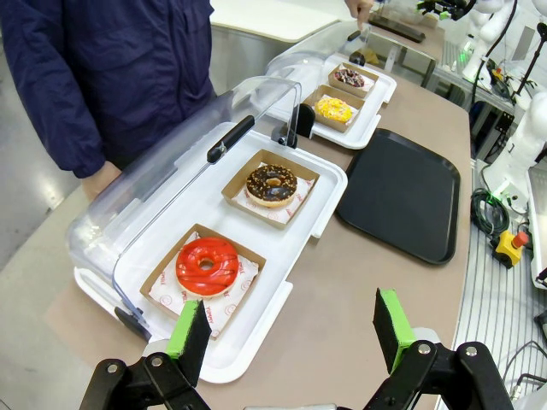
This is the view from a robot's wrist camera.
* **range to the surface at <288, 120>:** 55.9 centimetres.
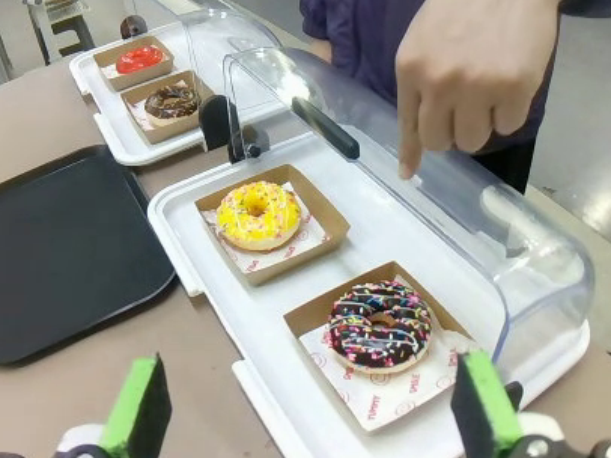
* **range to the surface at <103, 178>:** 72.2 centimetres.
